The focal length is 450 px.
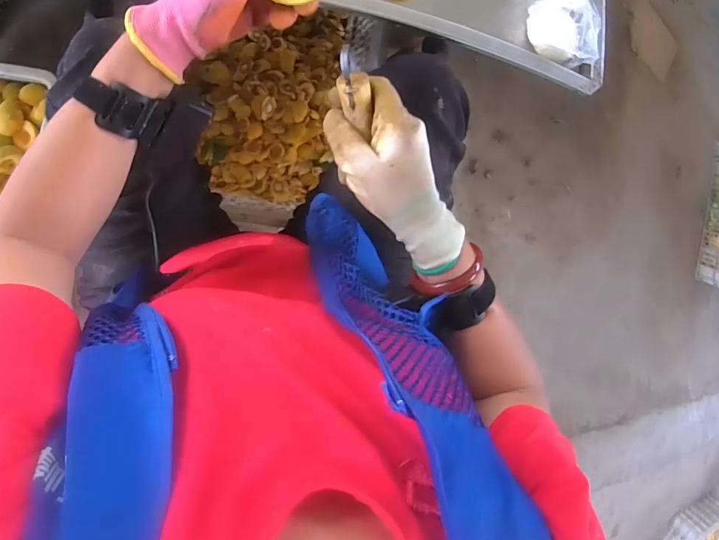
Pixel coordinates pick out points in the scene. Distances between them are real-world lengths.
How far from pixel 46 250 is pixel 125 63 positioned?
0.148 m

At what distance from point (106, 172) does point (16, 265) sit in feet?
0.323

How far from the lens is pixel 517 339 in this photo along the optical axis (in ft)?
1.302

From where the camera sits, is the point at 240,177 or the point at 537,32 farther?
the point at 240,177

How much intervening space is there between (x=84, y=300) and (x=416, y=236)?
0.388 metres

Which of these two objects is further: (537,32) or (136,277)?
(537,32)

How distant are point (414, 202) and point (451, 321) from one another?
110 millimetres

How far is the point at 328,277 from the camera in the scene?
40.6 cm

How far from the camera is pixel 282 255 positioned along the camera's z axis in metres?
0.426

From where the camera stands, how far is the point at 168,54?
11.13 inches

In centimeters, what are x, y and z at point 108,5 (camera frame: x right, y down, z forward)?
(-51.4, -57.1, 73.5)

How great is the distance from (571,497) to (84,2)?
1107mm

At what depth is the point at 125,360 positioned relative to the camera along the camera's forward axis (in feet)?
0.685

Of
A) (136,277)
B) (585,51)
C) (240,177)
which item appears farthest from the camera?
(240,177)

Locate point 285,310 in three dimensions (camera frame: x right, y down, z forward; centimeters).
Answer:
(-5.0, 2.7, 30.4)

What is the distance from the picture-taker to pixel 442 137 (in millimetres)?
479

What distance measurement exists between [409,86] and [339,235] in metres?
0.185

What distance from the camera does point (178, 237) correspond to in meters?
0.448

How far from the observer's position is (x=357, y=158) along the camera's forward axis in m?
0.325

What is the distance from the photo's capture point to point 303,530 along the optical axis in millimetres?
173

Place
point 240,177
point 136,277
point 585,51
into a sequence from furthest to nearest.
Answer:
point 240,177 → point 585,51 → point 136,277

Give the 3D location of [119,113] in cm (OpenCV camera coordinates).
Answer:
(-16.8, -11.3, 27.5)
